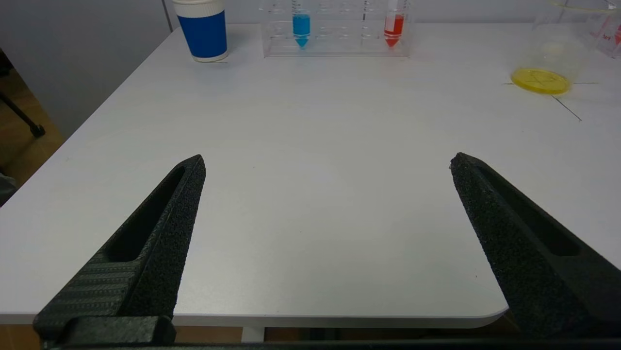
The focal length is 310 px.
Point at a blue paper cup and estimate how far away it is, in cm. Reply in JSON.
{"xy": [204, 46], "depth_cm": 49.6}
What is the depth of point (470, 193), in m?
0.106
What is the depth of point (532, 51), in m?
0.448
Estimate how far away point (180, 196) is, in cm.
9.6
